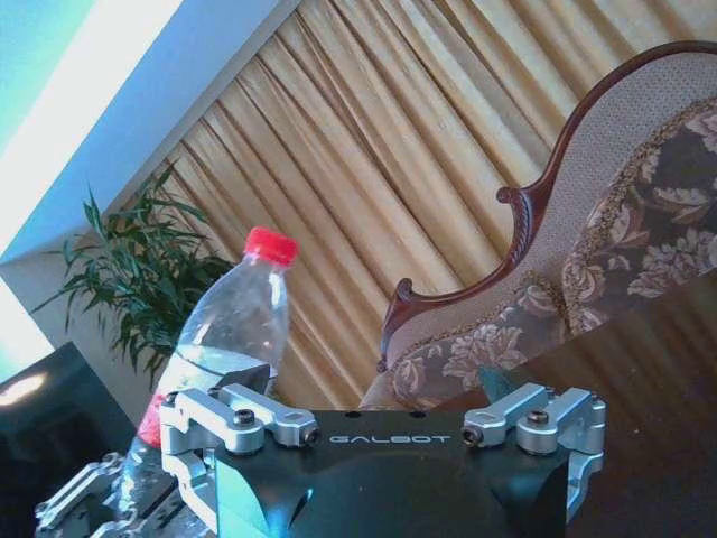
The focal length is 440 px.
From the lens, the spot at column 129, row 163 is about 2.48 metres away.
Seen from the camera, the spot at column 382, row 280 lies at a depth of 2.53 metres.
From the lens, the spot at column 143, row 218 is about 2.18 metres away.
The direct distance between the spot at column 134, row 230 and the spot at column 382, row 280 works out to 1.35 metres.
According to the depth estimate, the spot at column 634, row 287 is 1.29 metres from the camera.
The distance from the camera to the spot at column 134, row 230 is 2.25 metres.
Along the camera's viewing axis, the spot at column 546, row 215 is 1.65 metres out.
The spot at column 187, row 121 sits 2.60 metres from the camera.
